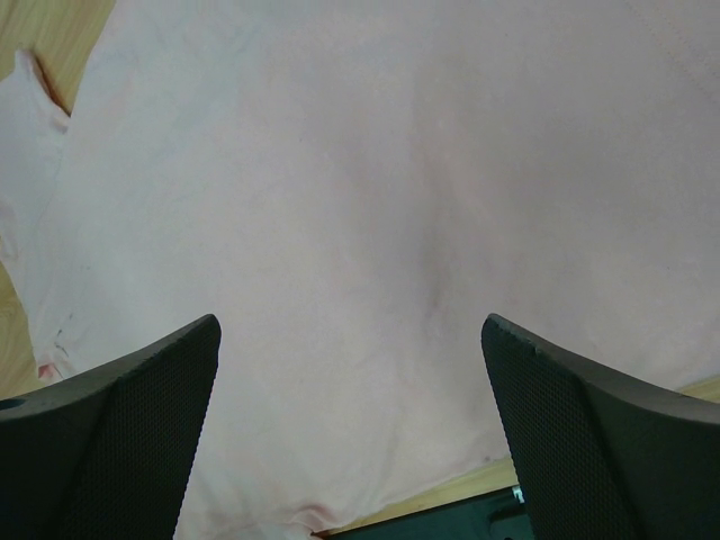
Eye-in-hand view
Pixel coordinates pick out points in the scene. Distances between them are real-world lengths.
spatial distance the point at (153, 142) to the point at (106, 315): 20cm
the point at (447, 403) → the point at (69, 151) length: 43cm
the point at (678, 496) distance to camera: 6cm
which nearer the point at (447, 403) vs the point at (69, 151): The point at (447, 403)
